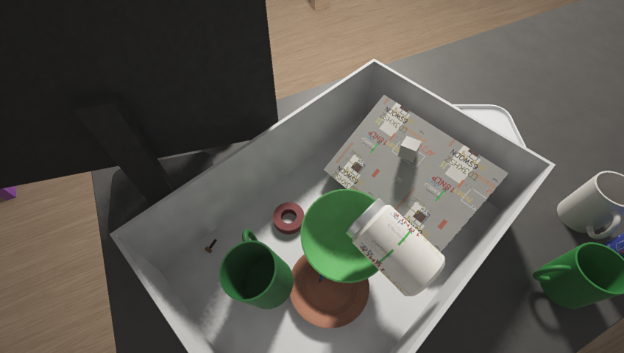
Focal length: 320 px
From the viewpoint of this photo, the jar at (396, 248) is 45 centimeters away.
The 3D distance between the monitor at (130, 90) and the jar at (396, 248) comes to 46 centimeters.
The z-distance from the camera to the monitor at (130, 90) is 48 centimeters.
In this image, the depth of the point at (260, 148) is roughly 59 centimeters.
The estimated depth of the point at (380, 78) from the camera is 72 centimeters.
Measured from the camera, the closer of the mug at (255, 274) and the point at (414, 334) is the point at (414, 334).
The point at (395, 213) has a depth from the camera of 48 centimeters.
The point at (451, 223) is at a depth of 58 centimeters.
